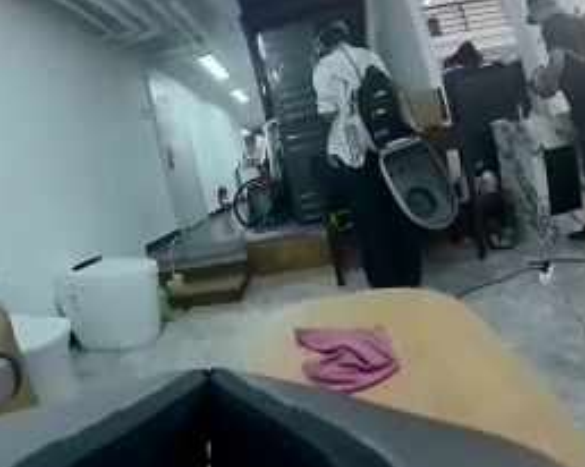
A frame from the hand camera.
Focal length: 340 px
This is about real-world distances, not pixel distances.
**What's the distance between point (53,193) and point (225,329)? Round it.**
The distance is about 1.4 m.

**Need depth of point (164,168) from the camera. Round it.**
It's 3.6 m away.

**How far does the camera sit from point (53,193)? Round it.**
I'd estimate 1.8 m.

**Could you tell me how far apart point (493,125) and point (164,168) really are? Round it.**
3.2 m or so.

